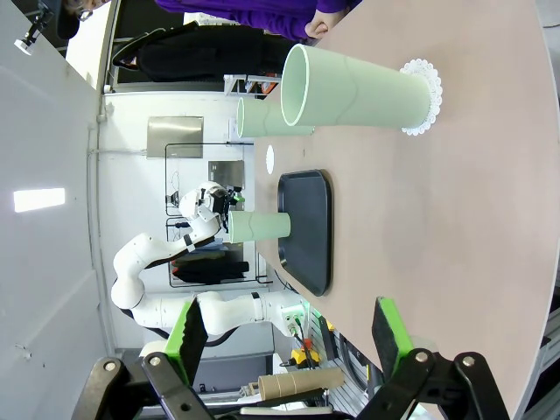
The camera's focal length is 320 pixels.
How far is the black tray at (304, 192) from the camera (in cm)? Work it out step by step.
True span ≈ 26.3 cm
Edges: (304, 171), (304, 286)
Apparent span = 286 − 171 = 115 px
Distance = focal length × true span / apparent span = 320 × 26.3 / 115 = 73.2 cm
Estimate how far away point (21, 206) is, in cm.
198.6
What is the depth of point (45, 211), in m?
2.467
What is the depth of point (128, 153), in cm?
405.9
